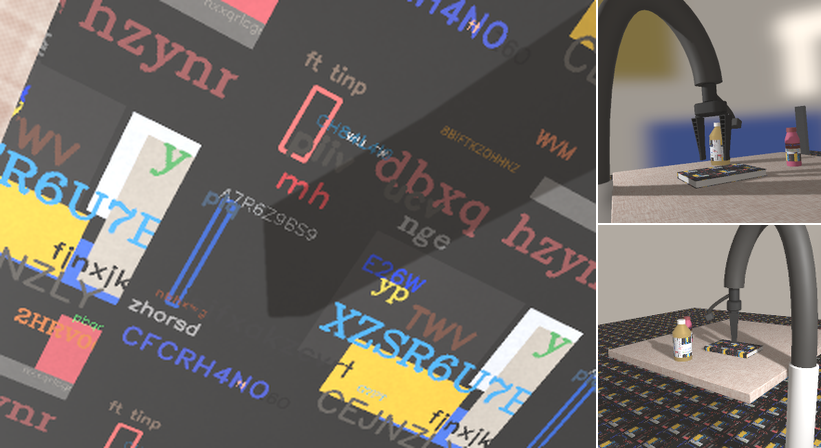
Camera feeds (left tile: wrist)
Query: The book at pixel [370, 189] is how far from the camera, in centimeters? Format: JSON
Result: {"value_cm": 11.9}
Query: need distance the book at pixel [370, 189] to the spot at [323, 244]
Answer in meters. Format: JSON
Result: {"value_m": 0.013}
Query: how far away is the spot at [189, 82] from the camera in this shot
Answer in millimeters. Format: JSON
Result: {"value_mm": 111}
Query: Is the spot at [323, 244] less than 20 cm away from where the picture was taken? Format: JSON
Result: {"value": true}
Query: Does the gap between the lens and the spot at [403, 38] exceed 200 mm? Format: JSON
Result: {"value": false}
